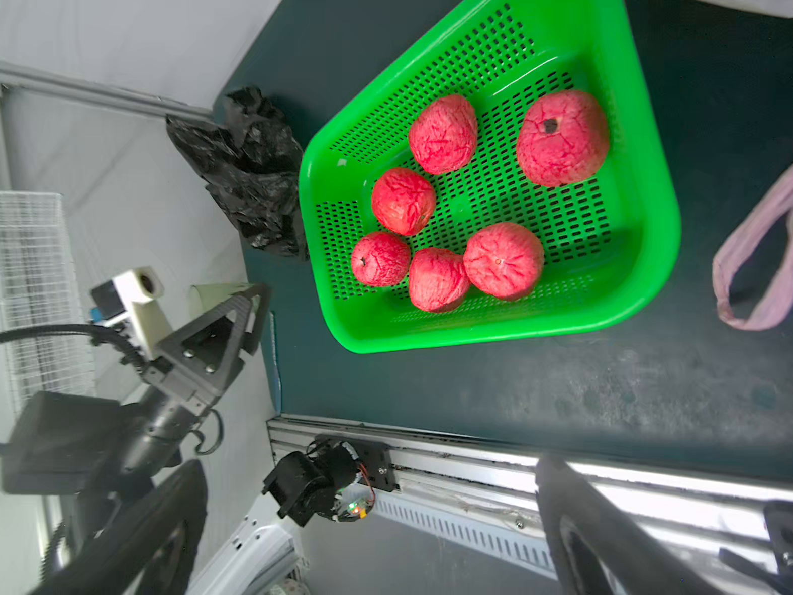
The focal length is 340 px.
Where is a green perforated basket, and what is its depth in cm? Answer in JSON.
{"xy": [658, 200], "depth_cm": 21.1}
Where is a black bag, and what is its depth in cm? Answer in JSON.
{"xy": [245, 169], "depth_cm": 53.9}
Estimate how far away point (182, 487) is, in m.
0.090
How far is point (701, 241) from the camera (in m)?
0.266
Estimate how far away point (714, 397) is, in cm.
27.1
